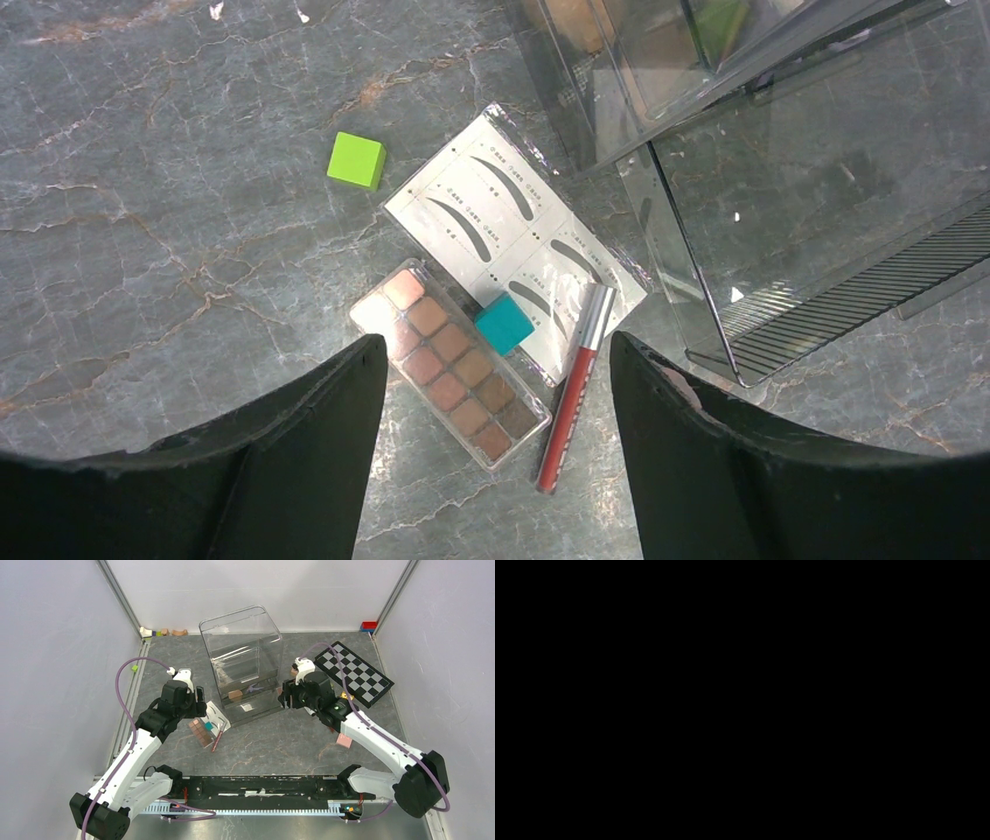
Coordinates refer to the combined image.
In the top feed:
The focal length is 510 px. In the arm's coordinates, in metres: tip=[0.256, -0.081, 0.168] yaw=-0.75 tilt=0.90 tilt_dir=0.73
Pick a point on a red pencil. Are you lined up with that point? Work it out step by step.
Red pencil: pixel (575, 387)
Going straight down, the gripper lands at: (473, 317)
Error right in the picture ~ 0.062 m
Error up in the picture ~ -0.043 m
Picture right, in the arm's axes = (cos(yaw), sin(yaw)) = (cos(-0.75), sin(-0.75)) = (0.732, -0.682)
Picture up, in the arm's axes = (-sin(yaw), cos(yaw)) = (0.682, 0.732)
Move = error right * picture right + error up * picture up = 0.062 * (0.732, -0.682) + (-0.043) * (0.682, 0.732) = (0.016, -0.074) m
Goal = tip + move = (0.256, -0.081) + (0.016, -0.074) = (0.272, -0.155) m
Distance to move = sqrt(0.016**2 + (-0.074)**2) = 0.076 m
Lined up (within 0.02 m)? 0.076 >= 0.02, so no
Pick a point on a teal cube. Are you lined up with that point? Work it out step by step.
Teal cube: pixel (505, 324)
Going straight down, the gripper lands at: (473, 317)
Error right in the picture ~ 0.018 m
Error up in the picture ~ -0.003 m
Picture right, in the arm's axes = (cos(yaw), sin(yaw)) = (cos(-0.75), sin(-0.75)) = (0.732, -0.682)
Picture up, in the arm's axes = (-sin(yaw), cos(yaw)) = (0.682, 0.732)
Move = error right * picture right + error up * picture up = 0.018 * (0.732, -0.682) + (-0.003) * (0.682, 0.732) = (0.011, -0.014) m
Goal = tip + move = (0.256, -0.081) + (0.011, -0.014) = (0.267, -0.095) m
Distance to move = sqrt(0.011**2 + (-0.014)**2) = 0.018 m
Lined up (within 0.02 m)? 0.018 < 0.02, so yes
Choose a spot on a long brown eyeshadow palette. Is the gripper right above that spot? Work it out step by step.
Long brown eyeshadow palette: pixel (450, 363)
Going straight down, the gripper lands at: (473, 317)
Error right in the picture ~ -0.013 m
Error up in the picture ~ -0.029 m
Picture right, in the arm's axes = (cos(yaw), sin(yaw)) = (cos(-0.75), sin(-0.75)) = (0.732, -0.682)
Picture up, in the arm's axes = (-sin(yaw), cos(yaw)) = (0.682, 0.732)
Move = error right * picture right + error up * picture up = -0.013 * (0.732, -0.682) + (-0.029) * (0.682, 0.732) = (-0.029, -0.012) m
Goal = tip + move = (0.256, -0.081) + (-0.029, -0.012) = (0.227, -0.093) m
Distance to move = sqrt((-0.029)**2 + (-0.012)**2) = 0.031 m
Lined up (within 0.02 m)? 0.031 >= 0.02, so no
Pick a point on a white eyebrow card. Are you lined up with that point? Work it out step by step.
White eyebrow card: pixel (514, 223)
Going straight down, the gripper lands at: (473, 317)
Error right in the picture ~ 0.027 m
Error up in the picture ~ 0.056 m
Picture right, in the arm's axes = (cos(yaw), sin(yaw)) = (cos(-0.75), sin(-0.75)) = (0.732, -0.682)
Picture up, in the arm's axes = (-sin(yaw), cos(yaw)) = (0.682, 0.732)
Move = error right * picture right + error up * picture up = 0.027 * (0.732, -0.682) + 0.056 * (0.682, 0.732) = (0.058, 0.023) m
Goal = tip + move = (0.256, -0.081) + (0.058, 0.023) = (0.314, -0.058) m
Distance to move = sqrt(0.058**2 + 0.023**2) = 0.062 m
Lined up (within 0.02 m)? 0.062 >= 0.02, so no
